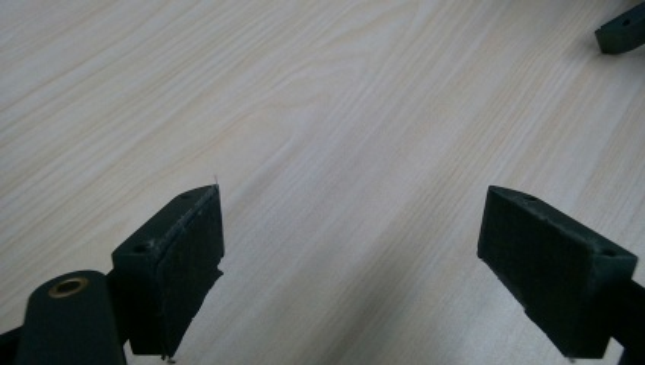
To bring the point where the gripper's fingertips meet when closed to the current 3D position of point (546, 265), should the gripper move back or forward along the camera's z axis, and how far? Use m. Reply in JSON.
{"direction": "back", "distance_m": 0.040}

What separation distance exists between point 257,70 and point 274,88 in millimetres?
18

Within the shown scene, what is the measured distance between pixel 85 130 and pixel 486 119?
0.21m

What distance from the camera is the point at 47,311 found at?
5.5 cm

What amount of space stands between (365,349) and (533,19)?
0.21m

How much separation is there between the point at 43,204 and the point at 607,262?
213 mm

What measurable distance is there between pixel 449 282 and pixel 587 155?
0.10 m

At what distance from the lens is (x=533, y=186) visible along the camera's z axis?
151 mm

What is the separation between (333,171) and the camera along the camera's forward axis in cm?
16.0

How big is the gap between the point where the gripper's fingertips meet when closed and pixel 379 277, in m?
0.04

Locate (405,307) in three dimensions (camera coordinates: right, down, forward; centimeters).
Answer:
(3.3, 5.0, 13.1)

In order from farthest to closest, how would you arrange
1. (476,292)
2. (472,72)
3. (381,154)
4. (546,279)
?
(472,72)
(381,154)
(476,292)
(546,279)

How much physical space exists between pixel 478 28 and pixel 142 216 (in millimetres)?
214

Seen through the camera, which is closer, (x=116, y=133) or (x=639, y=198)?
(x=639, y=198)

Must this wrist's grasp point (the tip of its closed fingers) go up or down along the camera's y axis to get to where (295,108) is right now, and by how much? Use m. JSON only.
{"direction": "up", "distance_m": 0.047}

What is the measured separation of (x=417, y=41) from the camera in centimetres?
19.5

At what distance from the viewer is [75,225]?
0.15 metres

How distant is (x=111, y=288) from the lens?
0.06 meters

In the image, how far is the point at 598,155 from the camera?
0.16 m

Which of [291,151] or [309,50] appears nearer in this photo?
[291,151]

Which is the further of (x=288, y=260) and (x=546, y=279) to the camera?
(x=288, y=260)

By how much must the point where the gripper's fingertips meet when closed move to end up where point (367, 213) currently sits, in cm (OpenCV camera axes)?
(1.1, 0.6, 3.6)

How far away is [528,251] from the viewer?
78 millimetres

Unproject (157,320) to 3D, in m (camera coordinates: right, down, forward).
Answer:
(-0.033, 0.027, 0.066)

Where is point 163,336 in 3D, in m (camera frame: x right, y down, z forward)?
(-0.032, 0.031, 0.067)

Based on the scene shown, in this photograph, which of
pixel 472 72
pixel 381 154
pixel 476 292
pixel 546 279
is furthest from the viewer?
pixel 472 72

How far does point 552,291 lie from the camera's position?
0.07m
